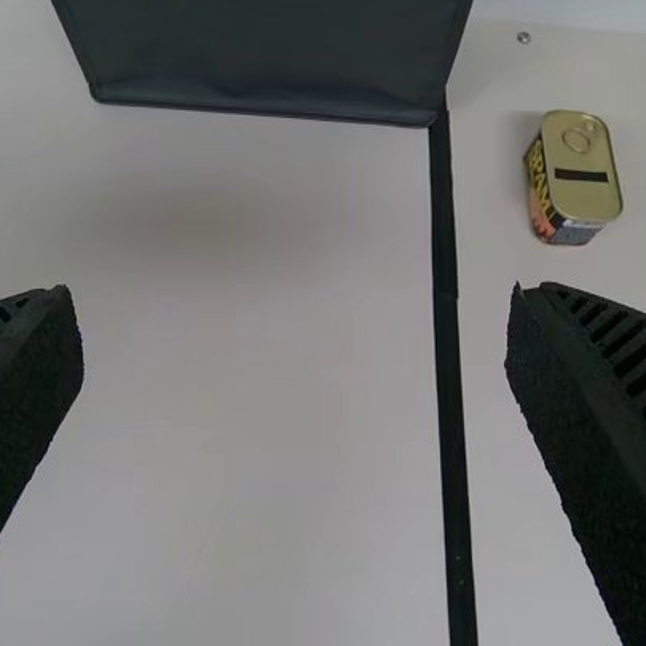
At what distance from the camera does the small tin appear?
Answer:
48.1 centimeters
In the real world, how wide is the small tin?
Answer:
6.4 centimeters
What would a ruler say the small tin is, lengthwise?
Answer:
10.7 centimeters
